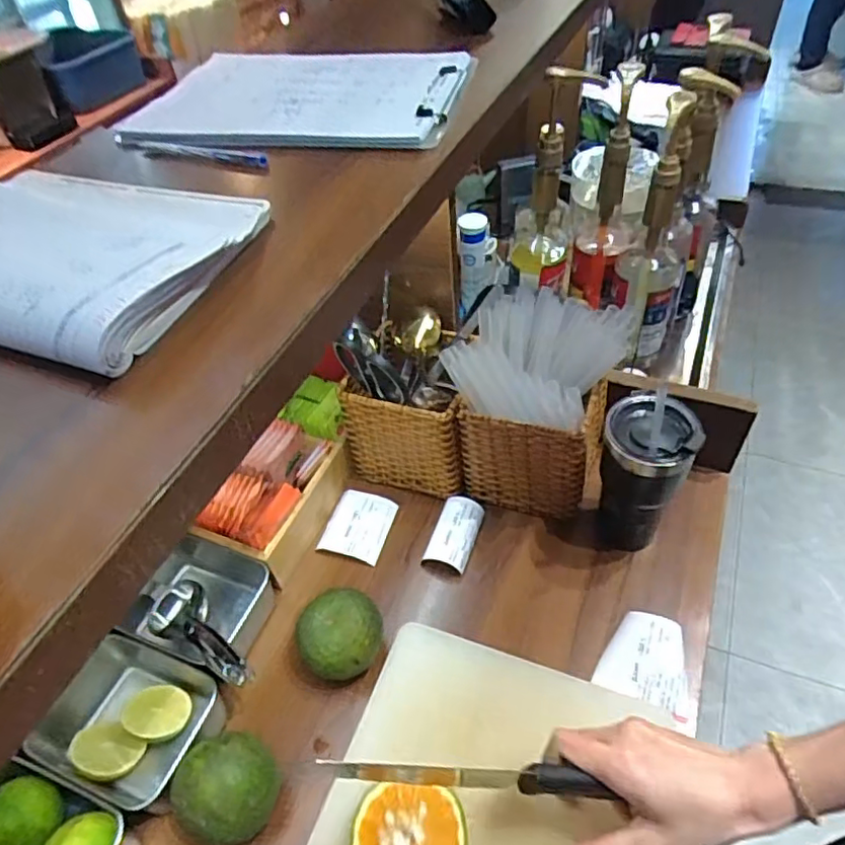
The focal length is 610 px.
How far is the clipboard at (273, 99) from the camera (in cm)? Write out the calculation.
Edges: (114, 126), (446, 121)
Actual size ≈ 32.5 cm
Size in the image = √((446 − 114)² + (126 − 121)²) = 332 px
Distance from the camera = focal length × actual size / size in the image = 610 × 32.5 / 332 = 59.7 cm
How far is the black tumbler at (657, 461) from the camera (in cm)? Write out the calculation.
Edges: (673, 398), (600, 542)
Actual size ≈ 15.3 cm
Size in the image = √((673 − 600)² + (542 − 398)²) = 161 px
Distance from the camera = focal length × actual size / size in the image = 610 × 15.3 / 161 = 58.0 cm
